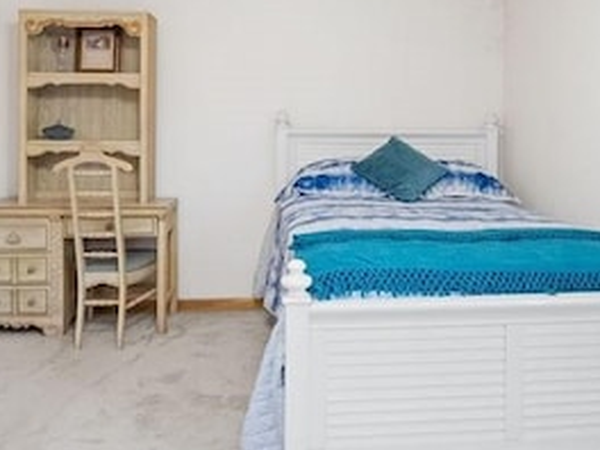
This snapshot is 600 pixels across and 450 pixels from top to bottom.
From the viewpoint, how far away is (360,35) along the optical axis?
3.97 m

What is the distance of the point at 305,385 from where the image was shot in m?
1.96

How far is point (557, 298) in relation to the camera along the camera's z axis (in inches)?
78.6

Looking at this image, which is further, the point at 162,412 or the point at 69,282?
the point at 69,282

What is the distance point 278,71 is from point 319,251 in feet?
6.96

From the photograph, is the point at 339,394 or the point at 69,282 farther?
the point at 69,282

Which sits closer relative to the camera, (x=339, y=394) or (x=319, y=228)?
(x=339, y=394)

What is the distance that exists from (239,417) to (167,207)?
1.39 metres

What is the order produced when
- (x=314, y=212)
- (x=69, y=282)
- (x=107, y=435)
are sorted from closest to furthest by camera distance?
(x=107, y=435) < (x=314, y=212) < (x=69, y=282)

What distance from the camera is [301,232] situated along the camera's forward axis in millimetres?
2647

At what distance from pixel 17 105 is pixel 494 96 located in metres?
3.14

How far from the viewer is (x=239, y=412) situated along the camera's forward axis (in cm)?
274

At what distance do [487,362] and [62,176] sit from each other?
297 cm

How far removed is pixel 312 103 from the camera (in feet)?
13.2

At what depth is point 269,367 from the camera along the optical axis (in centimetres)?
214

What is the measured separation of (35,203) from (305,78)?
72.0 inches

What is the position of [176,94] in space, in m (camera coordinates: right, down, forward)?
(-0.80, -0.87, 3.96)

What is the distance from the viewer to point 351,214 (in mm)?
2997

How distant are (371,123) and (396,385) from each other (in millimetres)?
2384

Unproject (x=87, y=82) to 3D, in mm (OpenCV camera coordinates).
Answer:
(-1286, -875, 3693)

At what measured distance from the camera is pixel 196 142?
401 centimetres

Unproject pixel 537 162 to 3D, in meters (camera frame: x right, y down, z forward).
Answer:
(1.43, -0.39, 3.64)

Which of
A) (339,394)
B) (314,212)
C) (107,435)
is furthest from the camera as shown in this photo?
(314,212)
